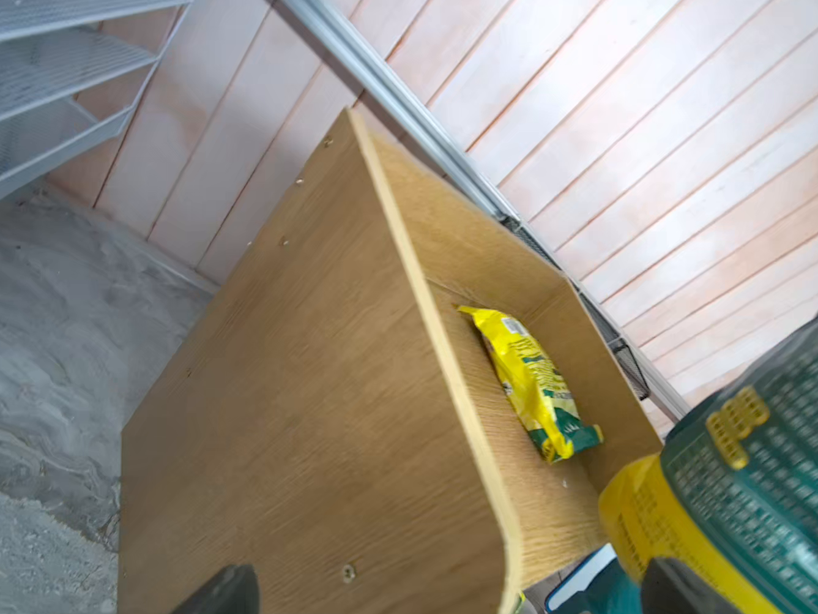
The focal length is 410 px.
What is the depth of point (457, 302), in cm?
38.2
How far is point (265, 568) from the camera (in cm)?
22.8
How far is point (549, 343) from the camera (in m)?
0.445
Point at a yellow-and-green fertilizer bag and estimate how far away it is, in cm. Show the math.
Pixel: (531, 381)
Opposite edges: (485, 309), (577, 452)
Size in pixels = sqrt((577 - 485)^2 + (452 - 309)^2) = 170 px
Physical size ≈ 14.4 cm
Distance = focal length * physical size / size in pixels = 410 * 14.4 / 170 = 34.7 cm
